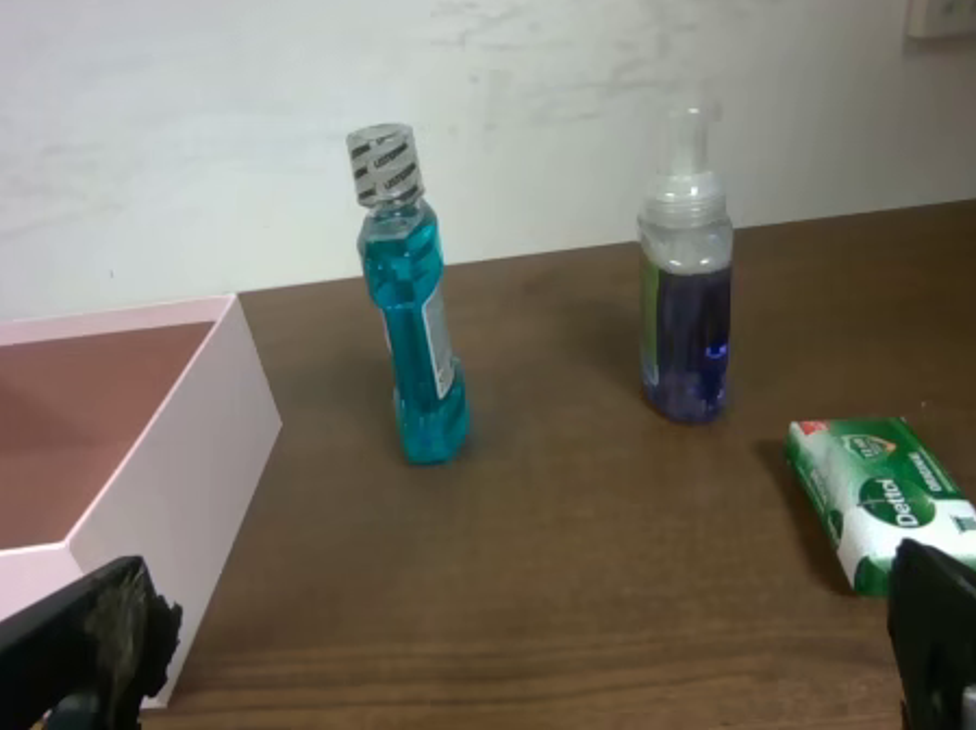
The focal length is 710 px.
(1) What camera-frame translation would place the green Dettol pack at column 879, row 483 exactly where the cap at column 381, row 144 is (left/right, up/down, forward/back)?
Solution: 211 mm left; 149 mm up; 30 mm forward
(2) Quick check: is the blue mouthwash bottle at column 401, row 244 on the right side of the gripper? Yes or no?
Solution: no
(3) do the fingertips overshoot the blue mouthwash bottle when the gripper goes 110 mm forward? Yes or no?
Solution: no
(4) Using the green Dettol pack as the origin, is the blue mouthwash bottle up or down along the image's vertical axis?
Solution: up
